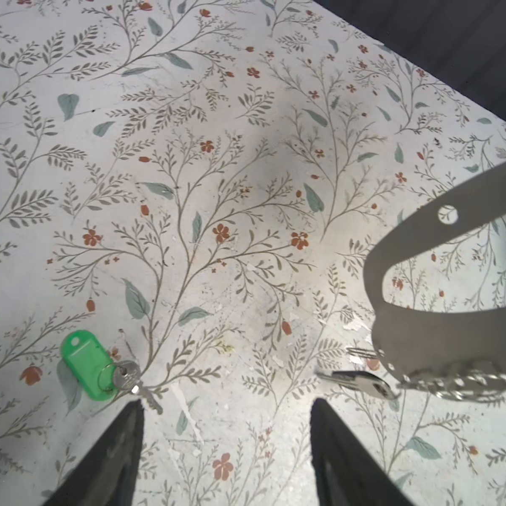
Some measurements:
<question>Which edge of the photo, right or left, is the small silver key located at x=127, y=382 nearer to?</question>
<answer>Left</answer>
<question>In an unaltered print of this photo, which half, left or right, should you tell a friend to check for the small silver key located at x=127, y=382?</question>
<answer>Left</answer>
